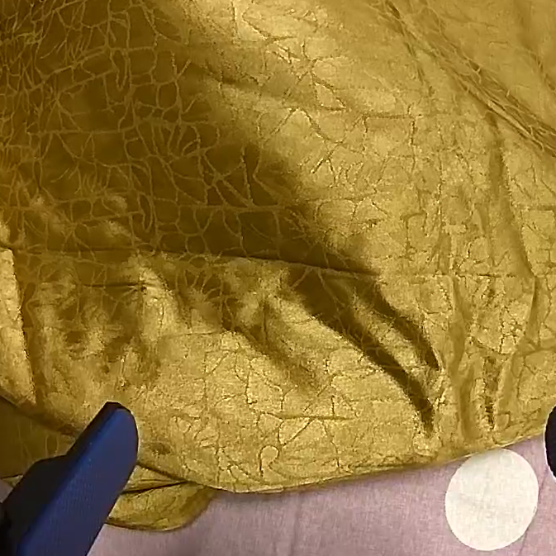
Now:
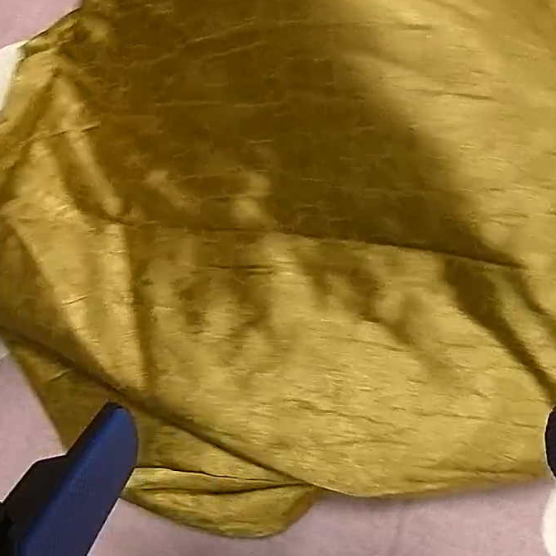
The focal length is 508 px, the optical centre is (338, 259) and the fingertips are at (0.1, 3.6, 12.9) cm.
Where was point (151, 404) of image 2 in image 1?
[47, 418]
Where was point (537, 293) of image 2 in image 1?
[389, 296]
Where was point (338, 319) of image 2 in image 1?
[201, 330]
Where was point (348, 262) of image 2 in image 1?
[207, 275]
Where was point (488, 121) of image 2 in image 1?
[329, 130]
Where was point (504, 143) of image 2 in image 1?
[346, 152]
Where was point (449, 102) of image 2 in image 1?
[288, 116]
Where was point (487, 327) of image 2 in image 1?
[342, 331]
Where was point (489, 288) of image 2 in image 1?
[341, 294]
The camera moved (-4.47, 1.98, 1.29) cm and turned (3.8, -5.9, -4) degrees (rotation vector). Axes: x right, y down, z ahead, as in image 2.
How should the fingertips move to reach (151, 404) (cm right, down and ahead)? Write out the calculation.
Same point in image 1: (47, 418)
Lens distortion: too large to triangulate
Depth ≈ 20.4 cm
Right of the camera ≈ -8.1 cm
Down from the camera ≈ 6.3 cm
Offset = (right, down, depth) − fingertips = (-8.1, 6.3, 20.4) − (0.1, 3.6, 12.9) = (-8.2, 2.7, 7.5) cm
Between the fingers? no
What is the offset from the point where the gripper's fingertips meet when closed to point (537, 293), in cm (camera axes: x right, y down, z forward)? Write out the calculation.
Same point in image 1: (389, 296)
Lens distortion: too large to triangulate
Depth ≈ 22.1 cm
Right of the camera ≈ 9.2 cm
Down from the camera ≈ 1.6 cm
Offset = (right, down, depth) − fingertips = (9.2, 1.6, 22.1) − (0.1, 3.6, 12.9) = (9.1, -2.0, 9.2) cm
Between the fingers? no
